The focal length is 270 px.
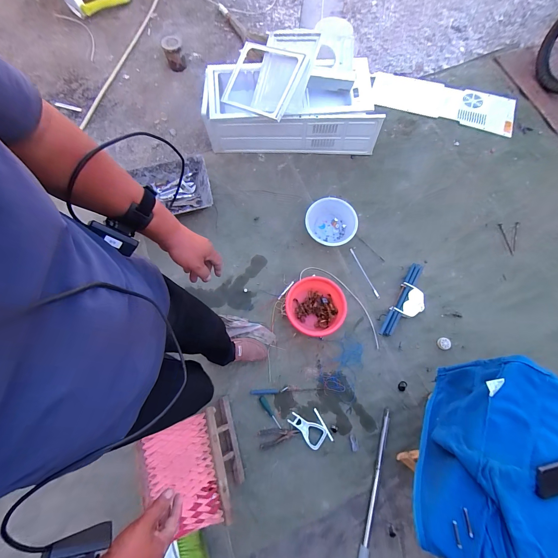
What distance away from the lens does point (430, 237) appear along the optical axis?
1.296m

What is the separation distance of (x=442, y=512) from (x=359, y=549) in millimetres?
570

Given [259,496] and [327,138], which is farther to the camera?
[327,138]

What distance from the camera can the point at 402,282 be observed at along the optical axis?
125.7cm

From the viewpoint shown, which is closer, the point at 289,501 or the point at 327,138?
the point at 289,501

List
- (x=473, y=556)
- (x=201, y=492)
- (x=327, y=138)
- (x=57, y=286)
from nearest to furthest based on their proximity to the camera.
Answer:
(x=57, y=286)
(x=473, y=556)
(x=201, y=492)
(x=327, y=138)

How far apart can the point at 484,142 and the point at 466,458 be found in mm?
1470

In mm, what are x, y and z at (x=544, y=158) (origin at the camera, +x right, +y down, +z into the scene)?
(1317, -599, 1329)

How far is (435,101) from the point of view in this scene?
58.06 inches

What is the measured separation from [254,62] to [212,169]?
1.859 ft

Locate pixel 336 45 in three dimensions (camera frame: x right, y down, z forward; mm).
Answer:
(276, -1120, 1286)

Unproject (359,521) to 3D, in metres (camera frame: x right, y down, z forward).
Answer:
(0.302, 0.912, 1.006)

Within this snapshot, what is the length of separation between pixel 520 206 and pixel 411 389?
103.1 centimetres

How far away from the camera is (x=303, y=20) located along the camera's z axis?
208.6 cm

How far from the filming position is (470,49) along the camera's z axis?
150.8 cm

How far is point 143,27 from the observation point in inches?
78.66

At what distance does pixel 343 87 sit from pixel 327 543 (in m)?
1.936

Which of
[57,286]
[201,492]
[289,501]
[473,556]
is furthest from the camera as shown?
[289,501]

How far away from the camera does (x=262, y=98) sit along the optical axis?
145.2 cm

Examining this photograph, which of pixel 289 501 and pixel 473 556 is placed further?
pixel 289 501

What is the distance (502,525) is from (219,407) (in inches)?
36.46

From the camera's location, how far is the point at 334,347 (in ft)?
3.917

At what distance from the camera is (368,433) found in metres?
1.083
